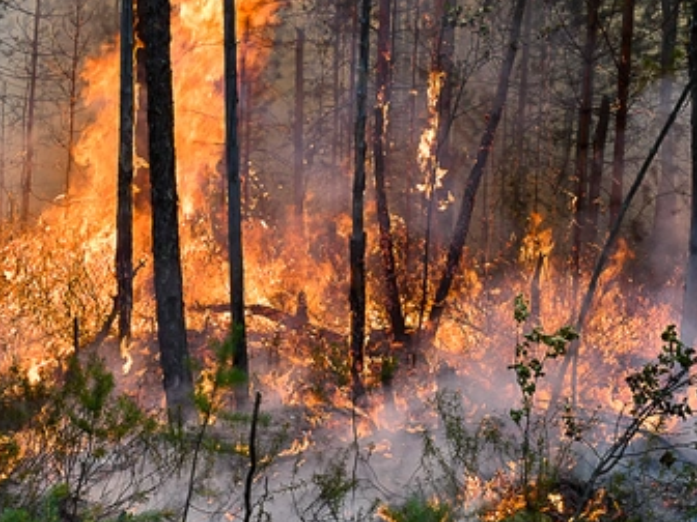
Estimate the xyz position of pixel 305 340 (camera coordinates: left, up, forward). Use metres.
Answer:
(0.58, -1.07, 13.31)

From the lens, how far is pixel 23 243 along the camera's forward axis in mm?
15015

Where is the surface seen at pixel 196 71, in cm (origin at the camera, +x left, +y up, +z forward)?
(250, 311, 1581)

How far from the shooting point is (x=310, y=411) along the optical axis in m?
10.9

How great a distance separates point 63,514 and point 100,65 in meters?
17.4

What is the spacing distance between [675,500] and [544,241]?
9.96 m

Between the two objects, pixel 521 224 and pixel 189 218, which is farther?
pixel 521 224

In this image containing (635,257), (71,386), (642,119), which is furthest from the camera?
(642,119)

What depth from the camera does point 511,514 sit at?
22.0 feet

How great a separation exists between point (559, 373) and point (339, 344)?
300 centimetres

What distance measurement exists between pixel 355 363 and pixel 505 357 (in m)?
2.90

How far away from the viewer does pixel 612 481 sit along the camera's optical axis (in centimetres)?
711

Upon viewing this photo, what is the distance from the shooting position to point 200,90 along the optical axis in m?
16.3

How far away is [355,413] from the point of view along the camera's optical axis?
10417 mm

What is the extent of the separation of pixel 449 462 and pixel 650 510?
2586 millimetres

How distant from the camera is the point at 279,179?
108 ft

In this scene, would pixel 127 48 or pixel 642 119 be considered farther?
pixel 642 119

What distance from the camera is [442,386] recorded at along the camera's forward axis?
12306 millimetres

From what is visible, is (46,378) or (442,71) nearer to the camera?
(46,378)

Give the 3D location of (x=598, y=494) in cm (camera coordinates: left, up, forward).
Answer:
(-196, -182, 786)

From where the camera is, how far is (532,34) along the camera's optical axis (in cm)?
2955

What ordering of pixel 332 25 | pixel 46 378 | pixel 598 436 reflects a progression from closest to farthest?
pixel 46 378
pixel 598 436
pixel 332 25

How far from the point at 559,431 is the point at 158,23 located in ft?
19.8
